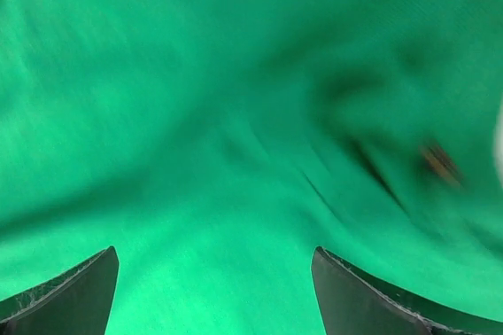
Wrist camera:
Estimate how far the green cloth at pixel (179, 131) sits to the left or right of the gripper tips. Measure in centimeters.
1.6 left

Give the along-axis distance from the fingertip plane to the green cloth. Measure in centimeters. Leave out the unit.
5.6

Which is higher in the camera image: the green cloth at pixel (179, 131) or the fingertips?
the green cloth at pixel (179, 131)

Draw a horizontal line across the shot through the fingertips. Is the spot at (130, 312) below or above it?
below

